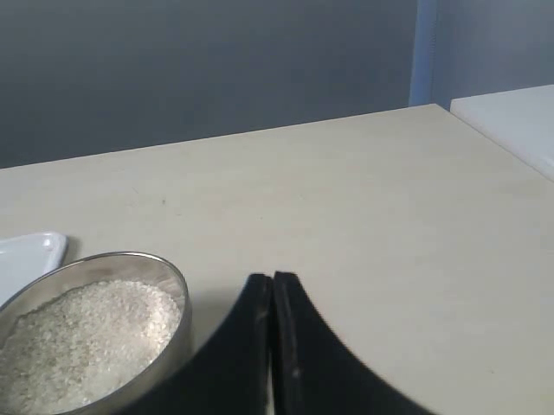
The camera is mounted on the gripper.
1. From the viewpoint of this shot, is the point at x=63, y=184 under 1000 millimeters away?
yes
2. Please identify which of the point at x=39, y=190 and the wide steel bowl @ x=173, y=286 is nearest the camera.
the wide steel bowl @ x=173, y=286
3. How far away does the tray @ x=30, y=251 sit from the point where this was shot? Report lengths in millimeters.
roughly 456 millimeters
